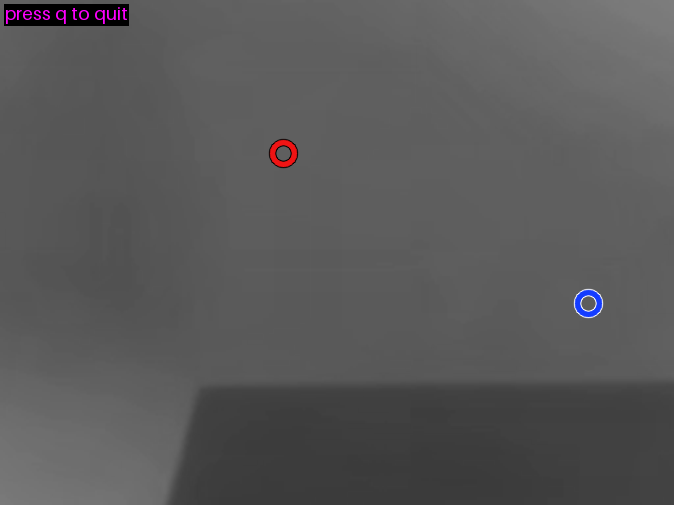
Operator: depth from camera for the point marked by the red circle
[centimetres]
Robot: The depth is 18.4 centimeters.
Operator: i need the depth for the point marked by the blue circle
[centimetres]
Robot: Close to 18.5 centimeters.
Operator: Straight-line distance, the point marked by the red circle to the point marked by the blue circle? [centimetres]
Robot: Looks like 4.0 centimeters.
